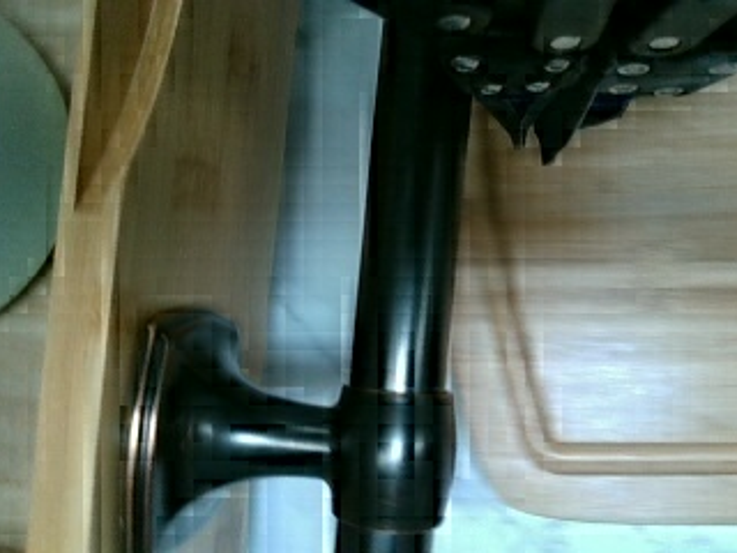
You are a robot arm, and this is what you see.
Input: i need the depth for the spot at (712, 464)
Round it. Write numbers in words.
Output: Twenty-one centimetres.
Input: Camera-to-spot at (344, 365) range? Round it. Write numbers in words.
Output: Twenty-four centimetres.
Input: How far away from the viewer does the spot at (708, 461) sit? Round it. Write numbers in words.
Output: Twenty-one centimetres.
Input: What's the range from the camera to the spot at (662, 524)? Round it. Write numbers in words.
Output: Twenty-one centimetres.
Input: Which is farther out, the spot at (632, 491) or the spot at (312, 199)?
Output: The spot at (312, 199).
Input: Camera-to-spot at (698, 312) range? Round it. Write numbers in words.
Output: Twenty-one centimetres.
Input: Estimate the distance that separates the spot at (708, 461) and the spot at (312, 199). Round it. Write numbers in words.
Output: Fifteen centimetres.
